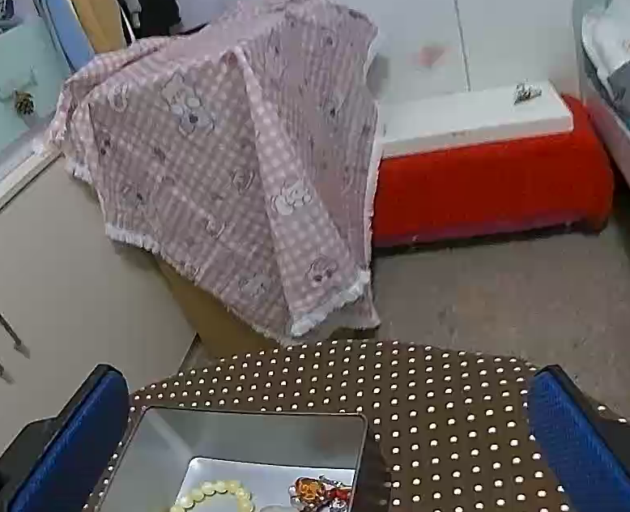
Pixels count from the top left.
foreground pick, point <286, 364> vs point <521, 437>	Point <521, 437>.
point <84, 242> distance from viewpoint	1026 millimetres.
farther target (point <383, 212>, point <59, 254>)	Point <383, 212>.
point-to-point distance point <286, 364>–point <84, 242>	818 millimetres.
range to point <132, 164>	1041 millimetres.
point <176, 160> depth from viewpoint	1004 millimetres.
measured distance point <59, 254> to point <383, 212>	891 millimetres.
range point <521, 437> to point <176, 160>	897 millimetres.
